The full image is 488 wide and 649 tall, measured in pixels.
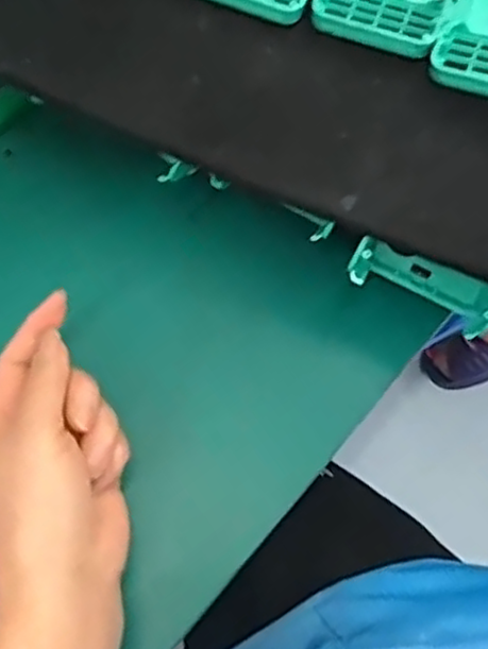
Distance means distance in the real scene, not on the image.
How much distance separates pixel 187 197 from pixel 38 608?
9.83 inches

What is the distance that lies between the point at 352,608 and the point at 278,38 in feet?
1.104

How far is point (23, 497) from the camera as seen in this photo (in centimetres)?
30.0

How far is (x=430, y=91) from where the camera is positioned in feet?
1.273

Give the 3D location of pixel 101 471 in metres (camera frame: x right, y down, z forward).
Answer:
(-0.066, 0.066, 0.333)

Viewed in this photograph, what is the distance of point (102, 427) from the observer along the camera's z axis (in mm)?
337

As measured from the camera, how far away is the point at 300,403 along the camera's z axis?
1.469ft

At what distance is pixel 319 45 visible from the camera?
0.399 m

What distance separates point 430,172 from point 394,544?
32.0 centimetres

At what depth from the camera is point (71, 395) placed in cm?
33.2

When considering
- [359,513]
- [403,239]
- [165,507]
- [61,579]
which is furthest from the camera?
[359,513]

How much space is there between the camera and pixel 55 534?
29.6cm

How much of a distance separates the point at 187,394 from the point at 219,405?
0.069 ft

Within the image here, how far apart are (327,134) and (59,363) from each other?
186 mm

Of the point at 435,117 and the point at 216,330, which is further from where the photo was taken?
the point at 216,330

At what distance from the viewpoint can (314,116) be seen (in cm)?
38.2

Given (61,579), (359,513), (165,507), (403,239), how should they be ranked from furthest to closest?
(359,513), (165,507), (403,239), (61,579)

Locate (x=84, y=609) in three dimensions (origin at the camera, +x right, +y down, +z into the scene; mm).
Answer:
(-64, 112, 297)

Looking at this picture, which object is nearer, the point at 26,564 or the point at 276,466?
the point at 26,564

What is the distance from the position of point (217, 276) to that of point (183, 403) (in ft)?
0.268

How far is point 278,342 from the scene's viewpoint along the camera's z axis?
44.9 centimetres

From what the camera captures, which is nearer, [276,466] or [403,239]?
[403,239]

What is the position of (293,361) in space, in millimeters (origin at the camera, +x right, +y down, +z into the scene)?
(30, 22, 449)
